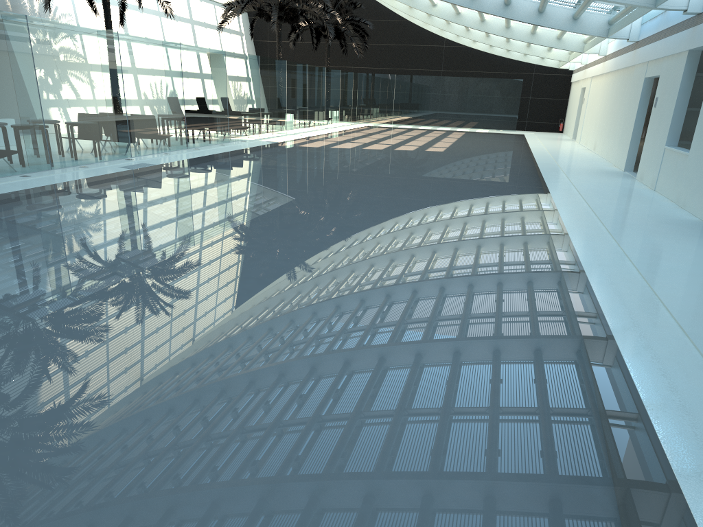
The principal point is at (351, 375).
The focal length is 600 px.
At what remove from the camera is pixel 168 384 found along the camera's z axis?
12.1 feet

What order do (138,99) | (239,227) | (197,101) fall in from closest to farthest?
(239,227) < (138,99) < (197,101)

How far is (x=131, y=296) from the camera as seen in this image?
16.9ft

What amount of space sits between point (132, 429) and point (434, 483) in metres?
1.61

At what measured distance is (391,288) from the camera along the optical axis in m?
5.68

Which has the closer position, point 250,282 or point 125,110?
point 250,282

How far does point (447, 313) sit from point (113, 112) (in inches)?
461

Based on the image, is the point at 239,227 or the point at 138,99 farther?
the point at 138,99

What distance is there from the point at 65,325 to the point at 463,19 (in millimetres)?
22923

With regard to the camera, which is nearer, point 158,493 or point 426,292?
point 158,493

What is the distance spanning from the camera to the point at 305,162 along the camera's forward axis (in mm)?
15389

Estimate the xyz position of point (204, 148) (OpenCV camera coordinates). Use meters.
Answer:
(-4.23, -6.50, 17.19)

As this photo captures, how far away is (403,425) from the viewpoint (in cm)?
334

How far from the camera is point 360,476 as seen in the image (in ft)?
9.44

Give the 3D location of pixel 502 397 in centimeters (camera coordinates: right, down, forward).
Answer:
(93, 14, 370)

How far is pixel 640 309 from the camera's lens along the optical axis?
17.5 ft

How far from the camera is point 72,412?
3.33 meters

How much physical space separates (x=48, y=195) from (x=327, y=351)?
7.53m

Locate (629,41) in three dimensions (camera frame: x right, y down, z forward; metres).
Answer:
(7.67, -9.21, 16.53)

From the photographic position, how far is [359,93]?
114 ft

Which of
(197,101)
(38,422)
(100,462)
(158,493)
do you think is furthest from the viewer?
(197,101)

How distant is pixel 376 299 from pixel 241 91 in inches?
680

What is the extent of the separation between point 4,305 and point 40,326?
2.16ft
